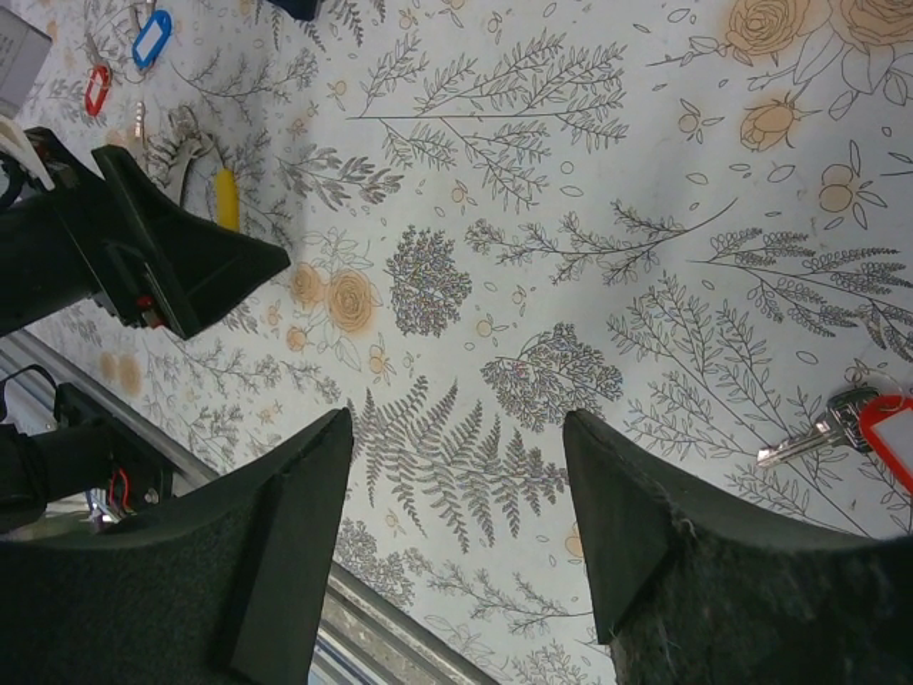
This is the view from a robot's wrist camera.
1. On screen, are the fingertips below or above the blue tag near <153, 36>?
Below.
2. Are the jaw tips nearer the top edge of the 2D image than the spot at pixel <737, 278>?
No.
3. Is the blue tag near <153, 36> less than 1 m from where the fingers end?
Yes.
